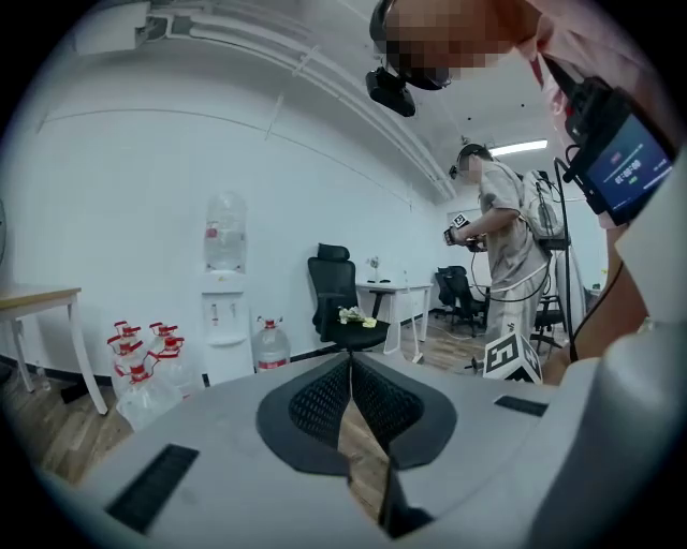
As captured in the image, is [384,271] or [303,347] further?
[384,271]

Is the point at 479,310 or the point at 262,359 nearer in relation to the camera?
the point at 262,359

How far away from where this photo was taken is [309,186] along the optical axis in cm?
142.6

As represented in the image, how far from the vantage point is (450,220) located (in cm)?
341.6

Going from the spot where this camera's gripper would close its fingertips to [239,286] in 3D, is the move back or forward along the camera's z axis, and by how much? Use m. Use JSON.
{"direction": "forward", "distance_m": 0.739}

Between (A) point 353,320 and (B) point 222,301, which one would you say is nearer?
(B) point 222,301

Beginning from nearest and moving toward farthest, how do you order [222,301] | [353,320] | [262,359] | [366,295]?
[222,301]
[262,359]
[353,320]
[366,295]

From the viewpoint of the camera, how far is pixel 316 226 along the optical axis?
1496mm

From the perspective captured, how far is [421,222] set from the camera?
3.058 m

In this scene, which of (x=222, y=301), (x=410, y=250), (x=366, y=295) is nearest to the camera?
(x=222, y=301)

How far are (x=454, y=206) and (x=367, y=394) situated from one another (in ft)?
14.614

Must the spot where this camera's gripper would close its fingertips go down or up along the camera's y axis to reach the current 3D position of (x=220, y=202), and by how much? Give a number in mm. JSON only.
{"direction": "up", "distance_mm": 491}

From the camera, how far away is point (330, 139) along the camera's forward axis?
155.8 cm

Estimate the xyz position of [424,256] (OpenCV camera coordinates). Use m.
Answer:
(1.516, -0.349, 3.097)

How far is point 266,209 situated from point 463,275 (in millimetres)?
2446

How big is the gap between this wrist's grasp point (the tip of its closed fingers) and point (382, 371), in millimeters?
31

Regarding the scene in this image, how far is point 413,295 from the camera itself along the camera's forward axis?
9.248 feet

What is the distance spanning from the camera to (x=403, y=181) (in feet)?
8.589

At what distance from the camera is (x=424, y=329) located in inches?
75.45

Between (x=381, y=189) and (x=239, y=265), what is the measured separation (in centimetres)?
208.8

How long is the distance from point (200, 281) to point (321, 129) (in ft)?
6.367

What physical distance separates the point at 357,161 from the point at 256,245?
1.668 meters

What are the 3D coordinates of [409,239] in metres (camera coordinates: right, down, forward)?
(1.039, -0.599, 2.685)

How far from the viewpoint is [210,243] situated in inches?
30.45

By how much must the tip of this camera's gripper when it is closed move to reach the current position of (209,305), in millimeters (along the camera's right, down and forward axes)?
(-798, 123, 626)

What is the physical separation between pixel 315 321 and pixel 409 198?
2696mm

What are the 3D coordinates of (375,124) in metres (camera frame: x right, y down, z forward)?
(0.312, -1.849, 1.562)
